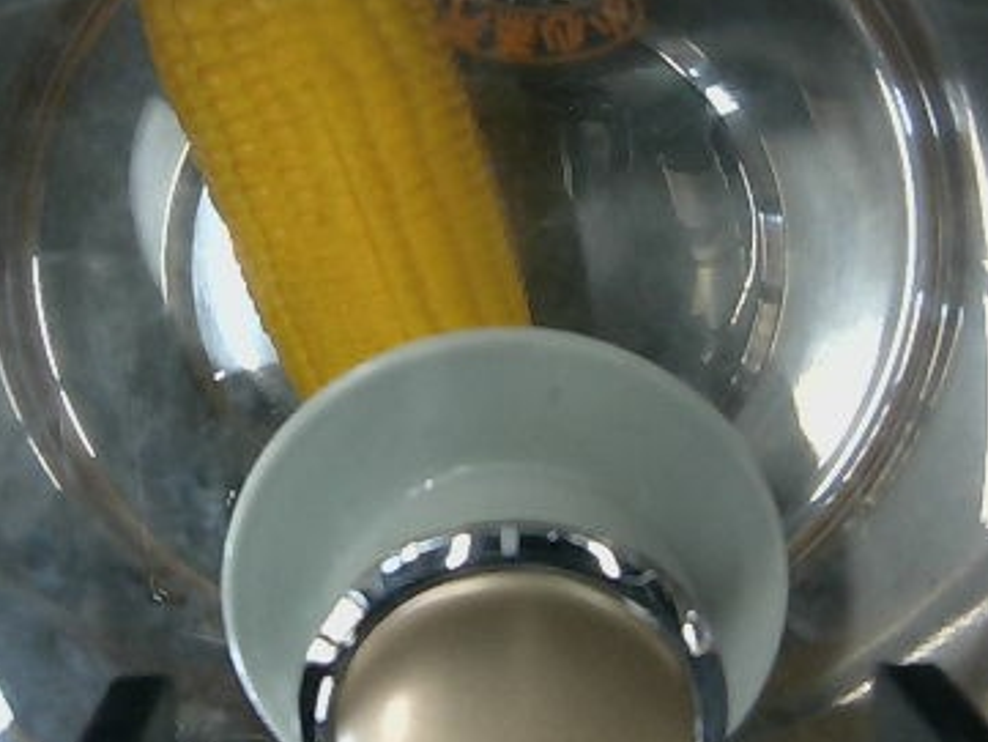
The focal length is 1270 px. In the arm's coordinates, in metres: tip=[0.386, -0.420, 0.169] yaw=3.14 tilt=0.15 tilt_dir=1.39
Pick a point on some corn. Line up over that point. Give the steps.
Corn: at (321, 157)
Where the gripper would land: (518, 705)
Error right in the image ~ -0.030 m
Error up in the image ~ 0.058 m
Image right, in the arm's axes = (cos(yaw), sin(yaw)) = (cos(3.14), sin(3.14)) = (-1.000, 0.002)
Image up, in the arm's axes = (-sin(yaw), cos(yaw)) = (-0.002, -1.000)
Move = error right * image right + error up * image up = -0.030 * (-1.000, 0.002) + 0.058 * (-0.002, -1.000) = (0.030, -0.058) m
New position = tip + move = (0.386, -0.420) + (0.030, -0.058) = (0.416, -0.478) m
Distance to move = sqrt(0.030**2 + (-0.058)**2) = 0.065 m
Lined up already (within 0.02 m)? 0.065 >= 0.02, so no
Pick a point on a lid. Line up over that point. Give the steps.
Lid: at (910, 266)
Where the gripper would land: (518, 705)
Error right in the image ~ 0.085 m
Error up in the image ~ 0.026 m
Image right, in the arm's axes = (cos(yaw), sin(yaw)) = (cos(3.14), sin(3.14)) = (-1.000, 0.002)
Image up, in the arm's axes = (-sin(yaw), cos(yaw)) = (-0.002, -1.000)
Move = error right * image right + error up * image up = 0.085 * (-1.000, 0.002) + 0.026 * (-0.002, -1.000) = (-0.085, -0.026) m
New position = tip + move = (0.386, -0.420) + (-0.085, -0.026) = (0.301, -0.446) m
Distance to move = sqrt((-0.085)**2 + (-0.026)**2) = 0.089 m
Lined up already (within 0.02 m)? 0.089 >= 0.02, so no
